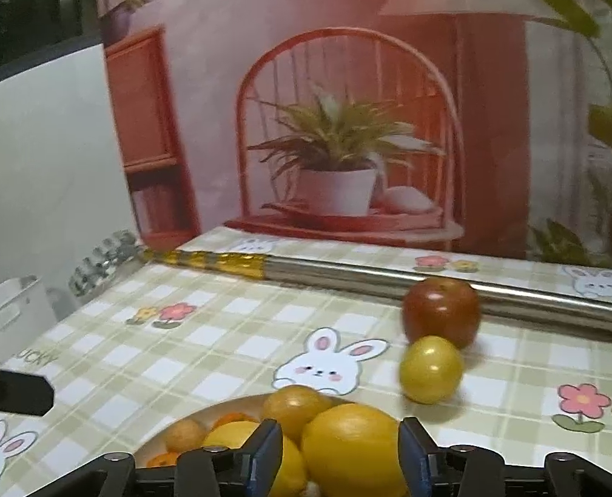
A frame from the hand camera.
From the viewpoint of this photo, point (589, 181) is 61.0 cm away.
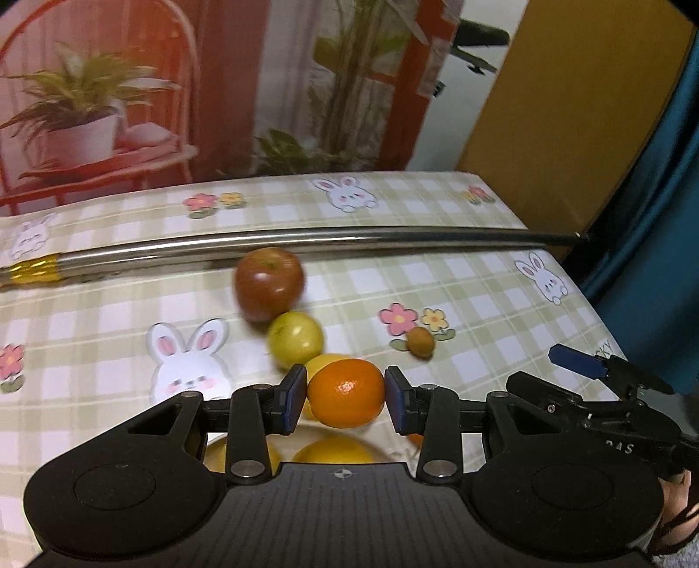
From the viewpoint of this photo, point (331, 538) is 4.2 cm away.
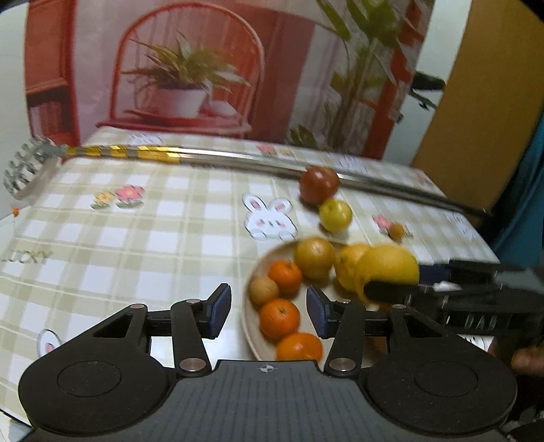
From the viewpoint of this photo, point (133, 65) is 49.9 cm away.
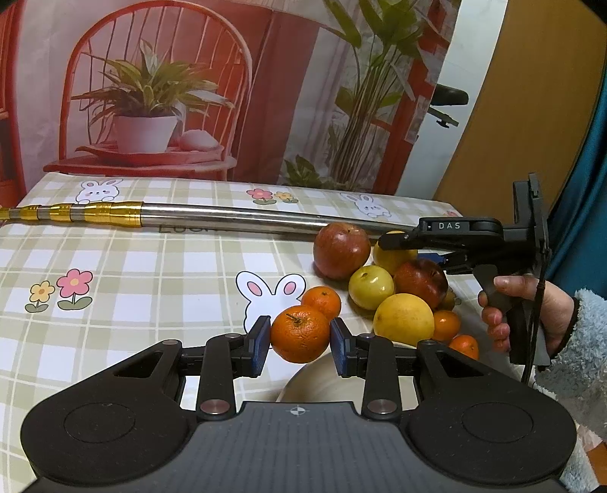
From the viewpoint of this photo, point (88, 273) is 22.9 cm away.
